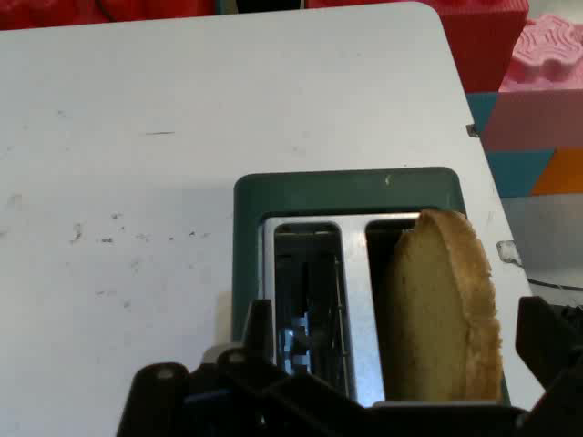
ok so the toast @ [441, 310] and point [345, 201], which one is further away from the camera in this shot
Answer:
Point [345, 201] is further.
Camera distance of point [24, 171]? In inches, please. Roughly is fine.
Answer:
Around 21 inches.
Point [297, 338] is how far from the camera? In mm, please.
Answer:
351 millimetres, roughly.
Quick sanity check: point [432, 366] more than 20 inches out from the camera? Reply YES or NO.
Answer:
NO
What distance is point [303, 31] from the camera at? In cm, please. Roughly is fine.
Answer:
Looks like 62 centimetres.
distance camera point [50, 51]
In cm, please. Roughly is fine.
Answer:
It's 61 centimetres away.
